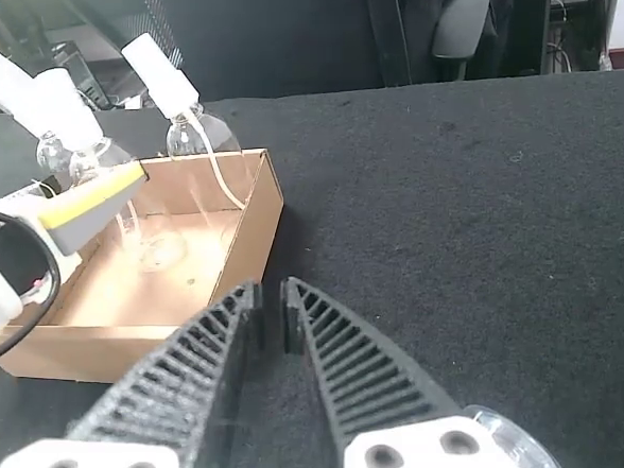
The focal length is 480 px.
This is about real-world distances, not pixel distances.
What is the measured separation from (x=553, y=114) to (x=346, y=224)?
0.20m

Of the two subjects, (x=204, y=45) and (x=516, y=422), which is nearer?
(x=516, y=422)

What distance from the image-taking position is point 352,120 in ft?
1.48

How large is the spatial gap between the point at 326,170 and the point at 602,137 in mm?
209

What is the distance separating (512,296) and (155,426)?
23.8 centimetres

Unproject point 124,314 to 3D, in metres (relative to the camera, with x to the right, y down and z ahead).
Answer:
(-0.134, 0.058, 0.345)

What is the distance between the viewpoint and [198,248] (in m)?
0.38

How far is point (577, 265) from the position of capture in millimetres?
277

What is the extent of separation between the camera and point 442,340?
0.881 ft

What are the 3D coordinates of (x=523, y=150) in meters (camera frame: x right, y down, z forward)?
(0.160, -0.063, 0.361)

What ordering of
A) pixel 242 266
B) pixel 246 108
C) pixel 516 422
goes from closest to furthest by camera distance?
pixel 516 422
pixel 242 266
pixel 246 108

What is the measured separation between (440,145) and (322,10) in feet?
0.88

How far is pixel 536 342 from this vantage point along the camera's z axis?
9.96 inches

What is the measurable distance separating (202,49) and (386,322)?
20.75 inches

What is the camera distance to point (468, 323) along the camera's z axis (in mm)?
271

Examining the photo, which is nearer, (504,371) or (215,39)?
(504,371)

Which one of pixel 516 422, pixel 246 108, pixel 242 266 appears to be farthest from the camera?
pixel 246 108

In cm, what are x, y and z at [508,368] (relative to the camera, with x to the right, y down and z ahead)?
(10.2, 7.0, 24.7)

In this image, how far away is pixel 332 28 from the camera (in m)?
0.57

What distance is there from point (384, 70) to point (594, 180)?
1.037 ft

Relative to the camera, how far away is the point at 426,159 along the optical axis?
0.38 m

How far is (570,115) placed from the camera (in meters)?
0.38

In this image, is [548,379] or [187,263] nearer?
[548,379]
